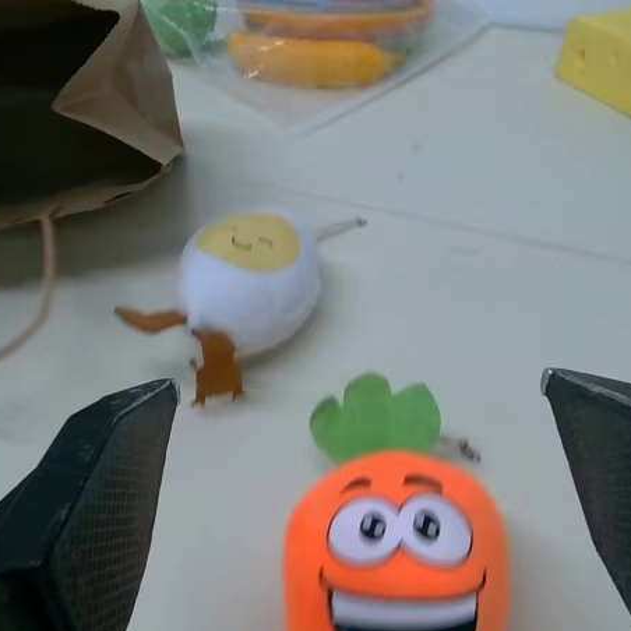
Q1. Determine whether the carrot at 303,63 is narrower than 57 millimetres. (Y/N)
A1. Y

Q2. Is it the carrot at 303,63 or the white-yellow egg toy that's closer to the camera? Reply in plain English.
A2. Of the white-yellow egg toy and the carrot at 303,63, the one nearer the lens is the white-yellow egg toy.

Q3. Looking at this picture, how long is the carrot at 303,63? Reply in plain English.
A3. Tip to tip, the carrot at 303,63 measures about 142 millimetres.

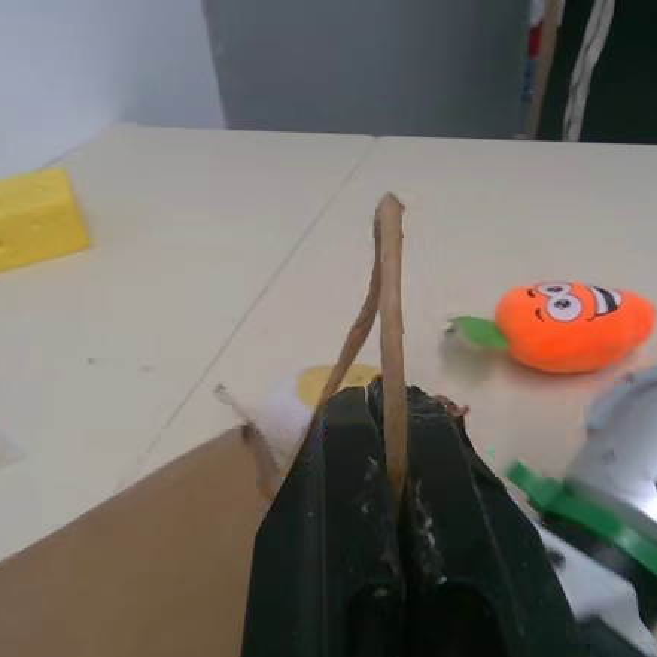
Q4. Determine whether the carrot toy is narrower than 90 millimetres. (Y/N)
A4. Y

Q5. Looking at this picture, how long is the carrot toy? Reply in plain English.
A5. Tip to tip, the carrot toy measures about 110 millimetres.

